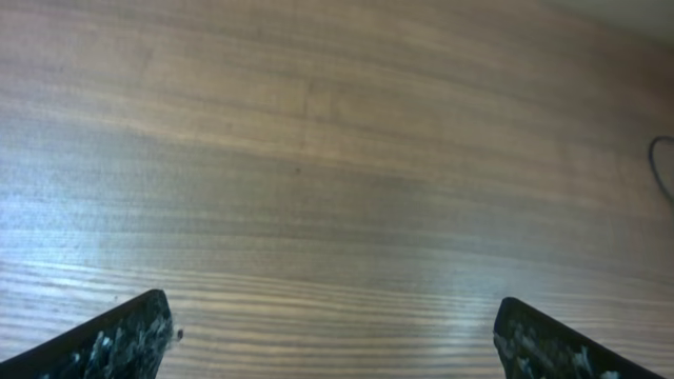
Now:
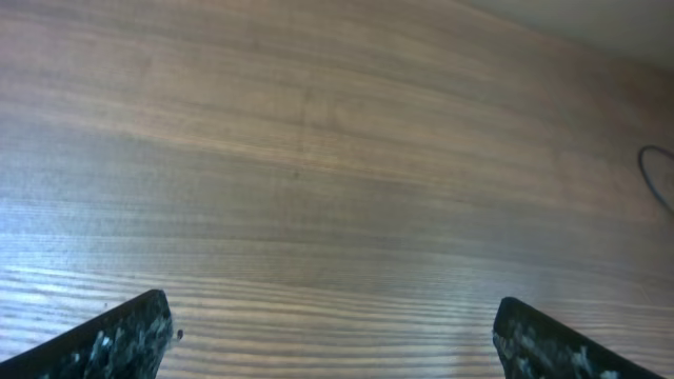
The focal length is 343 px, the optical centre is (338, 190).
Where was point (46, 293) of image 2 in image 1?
[61, 286]
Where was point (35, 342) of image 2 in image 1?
[51, 333]
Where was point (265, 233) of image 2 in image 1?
[266, 229]
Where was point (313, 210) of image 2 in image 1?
[313, 205]
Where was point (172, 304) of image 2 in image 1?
[176, 299]
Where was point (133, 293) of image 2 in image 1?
[141, 287]
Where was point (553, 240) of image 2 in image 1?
[552, 236]
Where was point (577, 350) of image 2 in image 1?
on the gripper
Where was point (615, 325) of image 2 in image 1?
[606, 320]
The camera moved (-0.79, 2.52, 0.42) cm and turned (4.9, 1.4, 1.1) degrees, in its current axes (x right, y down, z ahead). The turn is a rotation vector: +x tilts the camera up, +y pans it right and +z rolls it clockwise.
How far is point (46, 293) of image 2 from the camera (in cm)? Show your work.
Same point in image 1: (61, 286)
Lens distortion: small
Without the rotation = (61, 286) rotated by (-4.9, -1.4, -1.1) degrees = (41, 327)
Shift in y = 327 - 293 = 34 px
Pixels from centre = 327 - 190 = 137 px
Depth = (focal length * move down - pixels from centre * move ahead) / shift = (343 * 2.52 - 137 * 0.42) / 34 = (864.36 - 57.54) / 34 = 806.82 / 34 = 23.7 cm
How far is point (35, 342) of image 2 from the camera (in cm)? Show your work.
Same point in image 1: (51, 333)
Lens distortion: small
Without the rotation = (51, 333) rotated by (-4.9, -1.4, -1.1) degrees = (27, 378)
Shift in y = 378 - 342 = 36 px
Pixels from centre = 378 - 190 = 188 px
Depth = (focal length * move down - pixels from centre * move ahead) / shift = (343 * 2.52 - 188 * 0.42) / 36 = (864.36 - 78.96) / 36 = 785.4 / 36 = 21.8 cm
